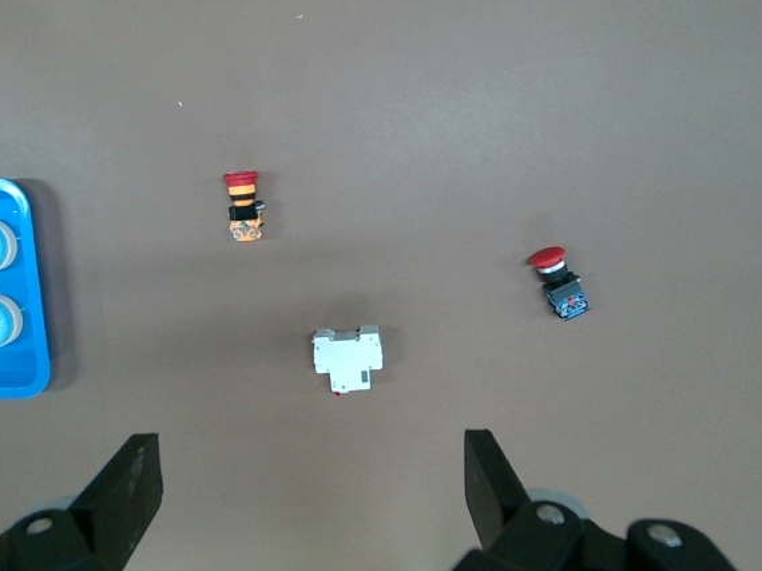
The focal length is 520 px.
Sideways adjustment for the white circuit breaker?

Measured left/right from the fingertips, the white circuit breaker sits 17 mm to the right.

Is the gripper going to be short of the white circuit breaker even after moving 800 mm in the direction it points?

No.

